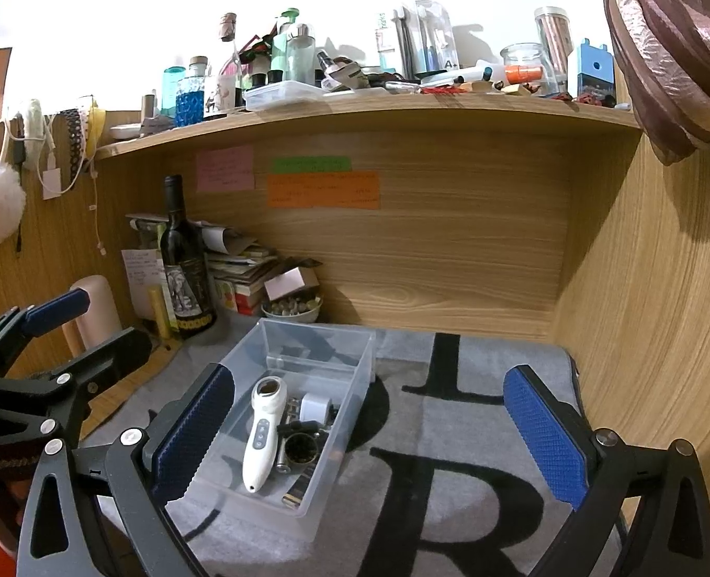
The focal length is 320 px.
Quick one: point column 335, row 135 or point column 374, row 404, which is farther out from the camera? point column 335, row 135
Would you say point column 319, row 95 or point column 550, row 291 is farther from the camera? point column 550, row 291
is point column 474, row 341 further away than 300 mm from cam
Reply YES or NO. YES
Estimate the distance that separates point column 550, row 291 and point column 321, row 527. ~494 mm
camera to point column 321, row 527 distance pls ~228 mm
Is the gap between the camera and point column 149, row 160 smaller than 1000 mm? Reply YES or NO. YES
